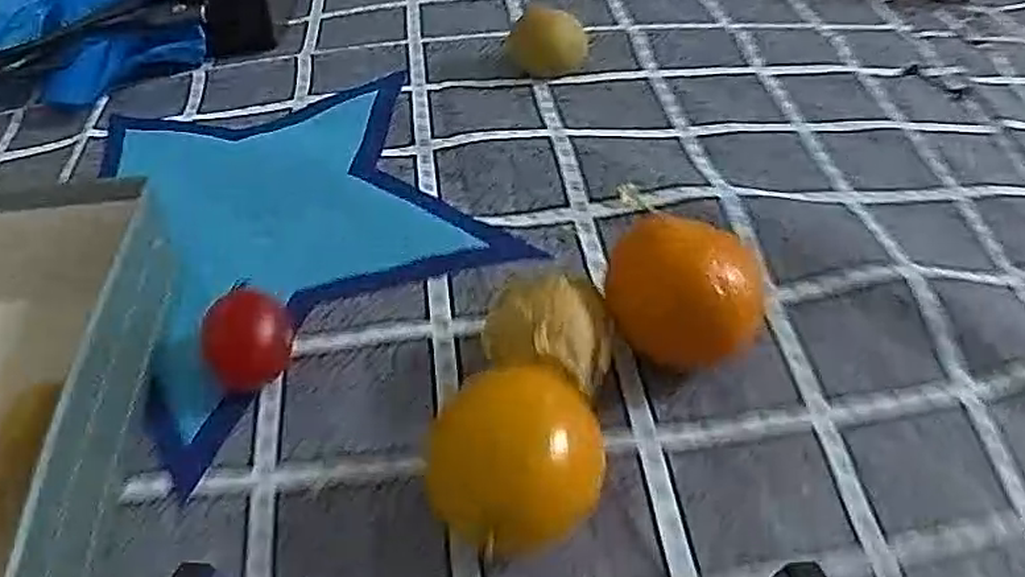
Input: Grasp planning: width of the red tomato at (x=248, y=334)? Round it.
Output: About 2 centimetres.
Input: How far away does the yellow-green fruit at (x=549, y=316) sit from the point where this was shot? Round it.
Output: Looks like 17 centimetres.
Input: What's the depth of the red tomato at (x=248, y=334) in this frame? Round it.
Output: Depth: 18 centimetres.
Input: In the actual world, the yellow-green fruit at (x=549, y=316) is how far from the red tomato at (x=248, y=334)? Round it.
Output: Roughly 7 centimetres.
